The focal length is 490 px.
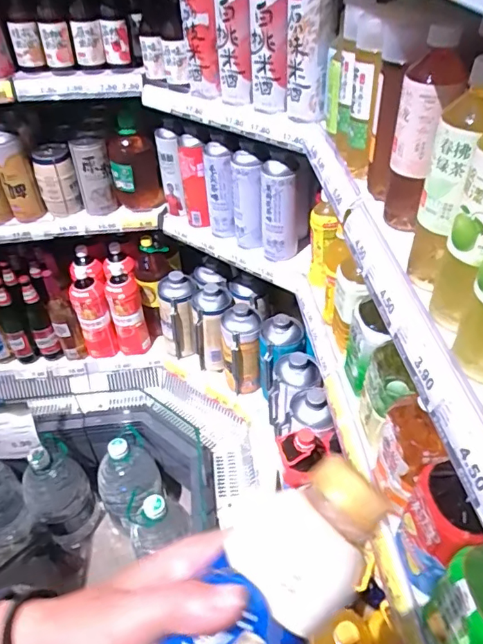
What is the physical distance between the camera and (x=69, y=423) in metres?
1.419

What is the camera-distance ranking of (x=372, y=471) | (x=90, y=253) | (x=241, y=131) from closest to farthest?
(x=372, y=471)
(x=241, y=131)
(x=90, y=253)

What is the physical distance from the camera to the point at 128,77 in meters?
1.052

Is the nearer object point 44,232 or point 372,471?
point 372,471

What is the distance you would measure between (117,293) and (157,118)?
469mm

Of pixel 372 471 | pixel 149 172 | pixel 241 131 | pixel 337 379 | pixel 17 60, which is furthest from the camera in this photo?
pixel 149 172

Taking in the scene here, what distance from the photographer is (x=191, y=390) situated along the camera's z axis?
4.844 ft

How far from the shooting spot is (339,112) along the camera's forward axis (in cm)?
70.1

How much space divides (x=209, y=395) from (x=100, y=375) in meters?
0.352

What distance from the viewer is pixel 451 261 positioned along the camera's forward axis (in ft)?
1.442

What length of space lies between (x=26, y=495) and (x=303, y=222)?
45.39 inches

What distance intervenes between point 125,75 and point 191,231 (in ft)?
1.265

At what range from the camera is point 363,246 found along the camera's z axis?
60.7 centimetres

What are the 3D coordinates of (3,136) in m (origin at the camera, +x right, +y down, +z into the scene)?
(-0.572, -0.445, 1.166)

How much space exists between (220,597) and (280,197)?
2.880ft

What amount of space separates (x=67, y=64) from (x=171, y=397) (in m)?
0.926

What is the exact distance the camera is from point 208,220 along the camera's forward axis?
1.211m

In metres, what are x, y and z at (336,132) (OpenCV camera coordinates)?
(0.143, -0.285, 0.741)

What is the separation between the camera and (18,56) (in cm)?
104.7

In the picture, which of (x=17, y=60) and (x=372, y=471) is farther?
(x=17, y=60)

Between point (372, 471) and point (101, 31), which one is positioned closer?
point (372, 471)

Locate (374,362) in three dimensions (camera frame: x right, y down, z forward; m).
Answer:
(0.186, 0.056, 0.694)

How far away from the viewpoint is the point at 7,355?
1.501 metres
